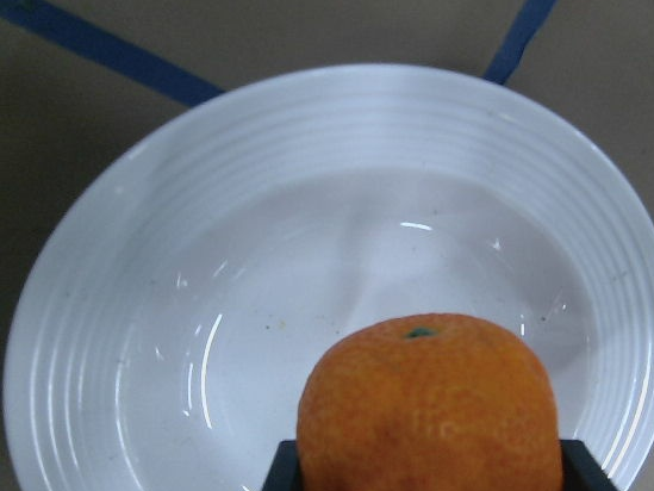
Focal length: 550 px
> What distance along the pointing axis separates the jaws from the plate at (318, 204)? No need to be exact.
Around 2 centimetres to go.
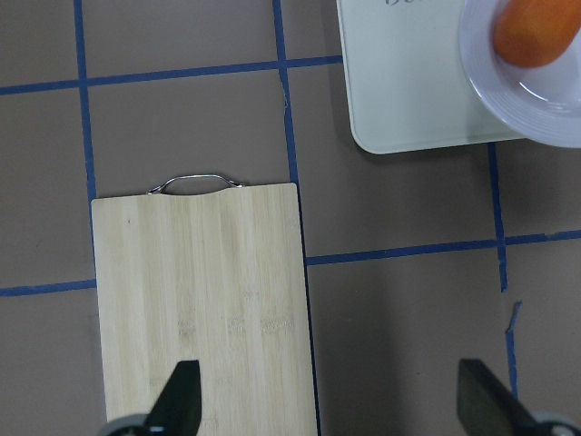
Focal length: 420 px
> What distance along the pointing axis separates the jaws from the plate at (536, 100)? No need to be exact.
Around 32 centimetres to go.
